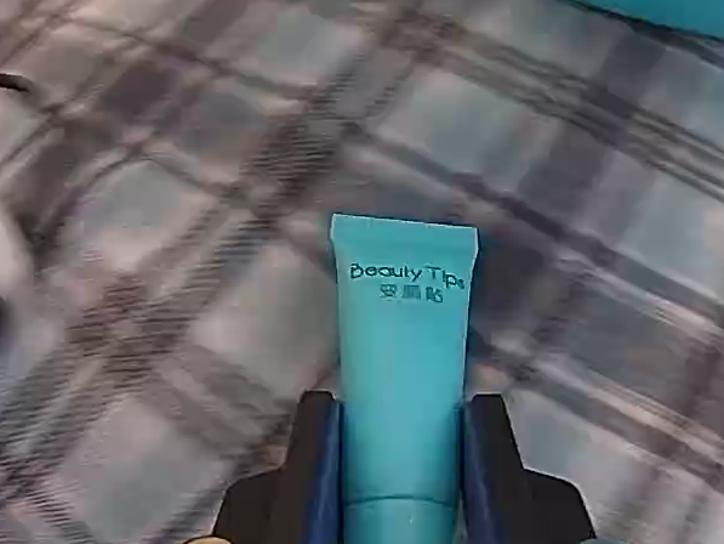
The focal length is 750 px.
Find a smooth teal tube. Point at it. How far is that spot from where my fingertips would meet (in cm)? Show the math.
Where the fingertips would meet: pixel (396, 429), depth ≈ 12.9 cm
Smooth teal tube: pixel (404, 275), depth ≈ 13.1 cm
Forward = object depth - fingertip depth = 13.1 - 12.9 = 0.2 cm
Right of the fingertips ≈ 0.1 cm
Down from the fingertips ≈ -2.8 cm
Total distance = √(forward² + right² + down²) = √(0.2² + 0.1² + (-2.8)²) = 2.8 cm
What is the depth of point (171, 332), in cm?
13.9
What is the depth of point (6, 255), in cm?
13.6
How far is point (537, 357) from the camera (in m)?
0.14
